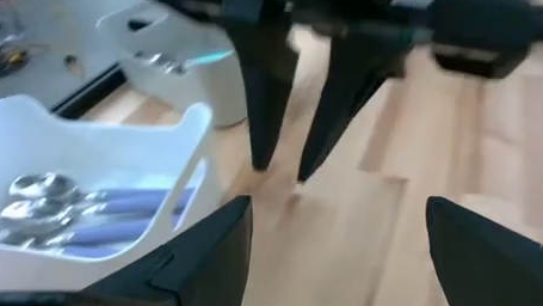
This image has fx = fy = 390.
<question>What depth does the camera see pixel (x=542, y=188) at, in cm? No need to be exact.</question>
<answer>I'd estimate 29cm.</answer>
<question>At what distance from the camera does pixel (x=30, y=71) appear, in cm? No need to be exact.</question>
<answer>Its depth is about 241cm.</answer>
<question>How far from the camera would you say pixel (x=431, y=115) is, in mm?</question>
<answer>Roughly 370mm.</answer>
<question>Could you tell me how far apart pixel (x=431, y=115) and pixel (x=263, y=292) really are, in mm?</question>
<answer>~236mm</answer>
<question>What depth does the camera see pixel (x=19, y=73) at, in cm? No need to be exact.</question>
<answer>It's about 241cm away.</answer>
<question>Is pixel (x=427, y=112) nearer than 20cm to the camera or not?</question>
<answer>no</answer>
